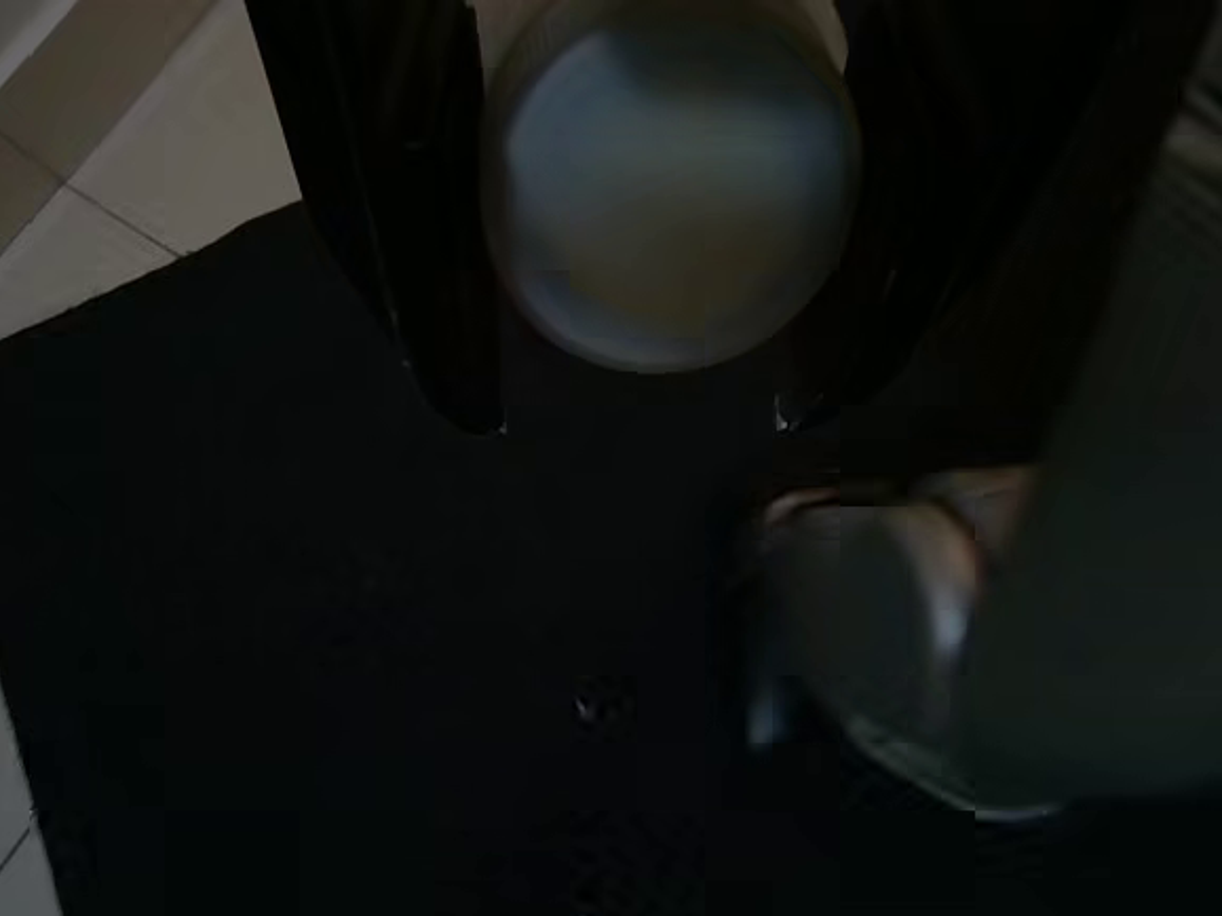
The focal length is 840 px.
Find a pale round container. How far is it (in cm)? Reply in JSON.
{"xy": [670, 169], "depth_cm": 7.7}
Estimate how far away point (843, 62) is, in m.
0.07
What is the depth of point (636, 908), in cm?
51.0
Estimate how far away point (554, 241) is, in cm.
8.1
